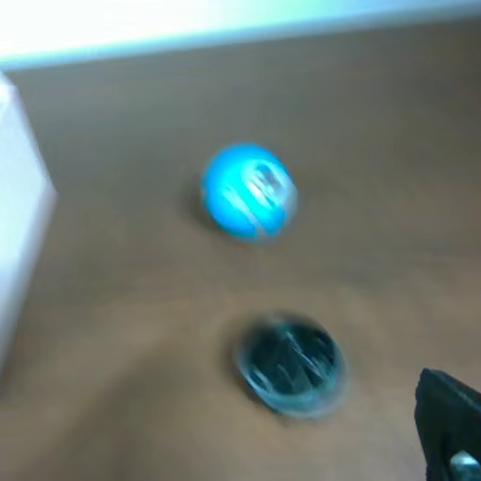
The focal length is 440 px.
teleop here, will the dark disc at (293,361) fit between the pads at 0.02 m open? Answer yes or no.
no
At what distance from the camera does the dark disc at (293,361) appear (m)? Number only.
0.22
